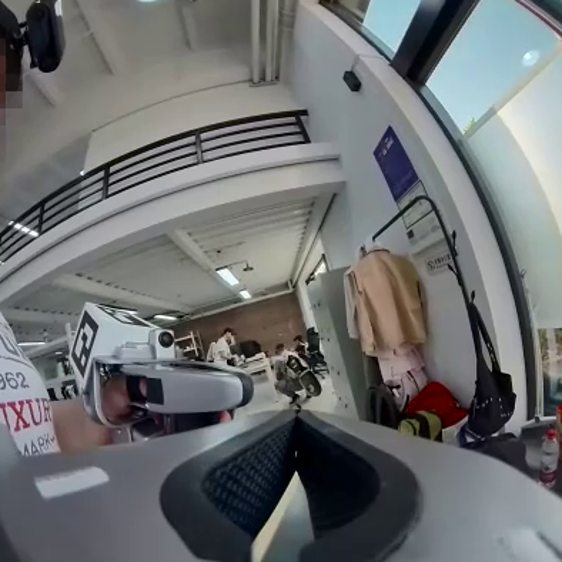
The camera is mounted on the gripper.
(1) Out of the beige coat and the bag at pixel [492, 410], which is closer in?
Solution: The bag.
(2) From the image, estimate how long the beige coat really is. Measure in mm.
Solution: Roughly 726 mm.
